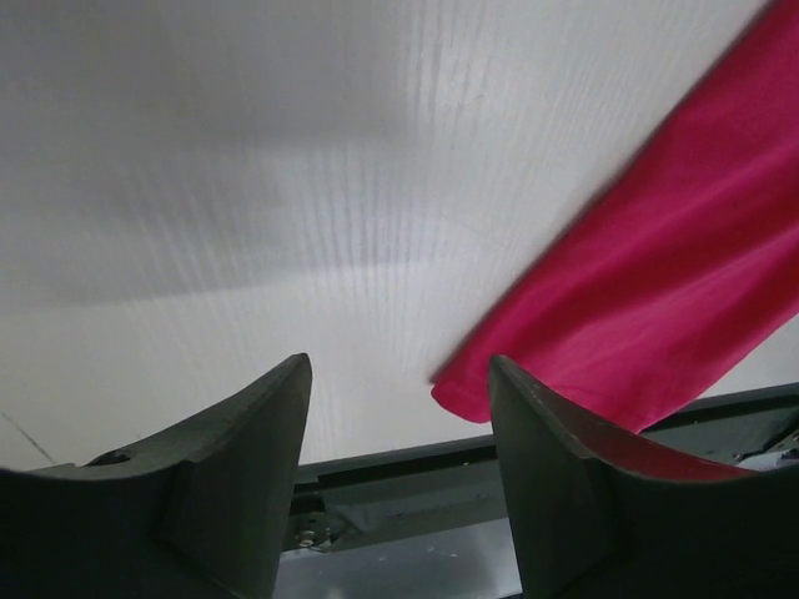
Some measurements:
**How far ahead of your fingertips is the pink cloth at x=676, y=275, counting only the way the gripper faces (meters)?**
Approx. 0.048 meters.

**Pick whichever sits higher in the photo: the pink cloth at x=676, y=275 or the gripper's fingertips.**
The pink cloth at x=676, y=275.

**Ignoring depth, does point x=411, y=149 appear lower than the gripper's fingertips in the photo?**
No.

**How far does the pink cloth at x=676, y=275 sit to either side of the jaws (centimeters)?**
10.8 centimeters right.

